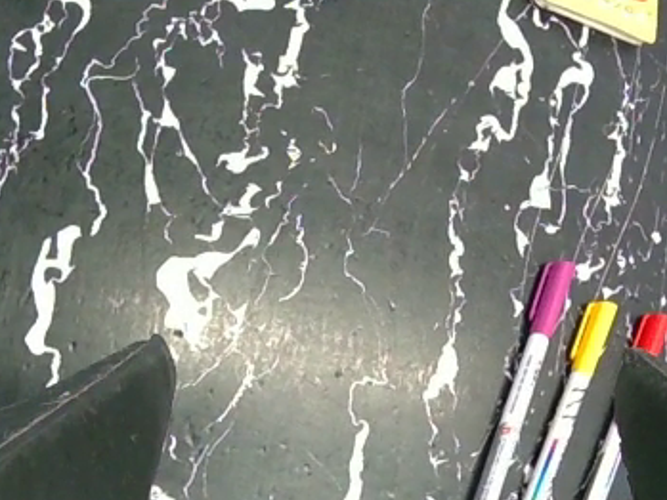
1. What's the camera's distance to the point at 362,415? Tell me briefly.
Looks like 0.339m.
2. i need the depth for the point at 71,447
Answer in a sentence.
I'd say 0.109m.
3. How much greater is the camera distance to the point at 623,29 than to the point at 119,155? Answer in a sentence.
My estimate is 0.090m.
4. What's the distance from my viewpoint to the point at 268,489? Answer in a sentence.
The depth is 0.321m.
